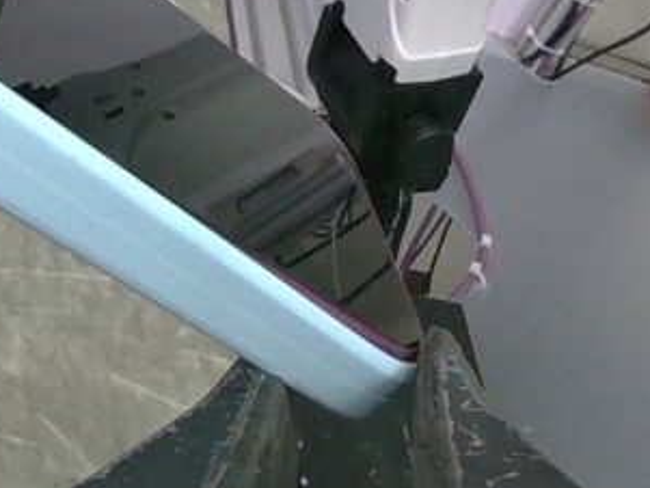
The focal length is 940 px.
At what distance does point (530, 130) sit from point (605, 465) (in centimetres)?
31.7

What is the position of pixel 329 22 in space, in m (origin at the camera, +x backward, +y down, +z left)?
(-0.479, -0.114, -0.003)

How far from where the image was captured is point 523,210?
67.9 cm

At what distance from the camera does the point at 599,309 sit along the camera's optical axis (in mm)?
635

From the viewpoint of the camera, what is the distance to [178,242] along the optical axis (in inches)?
4.25

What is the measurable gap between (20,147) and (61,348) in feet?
1.207

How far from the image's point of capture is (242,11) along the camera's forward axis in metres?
0.702

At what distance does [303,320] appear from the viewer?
11.9 cm

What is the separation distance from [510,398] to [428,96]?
7.61 inches

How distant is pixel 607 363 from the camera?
0.601 meters

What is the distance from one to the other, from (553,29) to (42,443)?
574 millimetres

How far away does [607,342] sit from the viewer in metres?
0.618

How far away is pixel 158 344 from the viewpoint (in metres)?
0.475

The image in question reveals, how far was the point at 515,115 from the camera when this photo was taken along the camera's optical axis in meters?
0.766

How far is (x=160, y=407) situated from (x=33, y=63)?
0.347m

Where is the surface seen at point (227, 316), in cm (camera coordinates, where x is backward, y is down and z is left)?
(-11.5, 0.9, 1.2)

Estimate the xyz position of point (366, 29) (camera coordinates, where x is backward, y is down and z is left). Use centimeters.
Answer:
(-45.1, -10.4, -2.1)
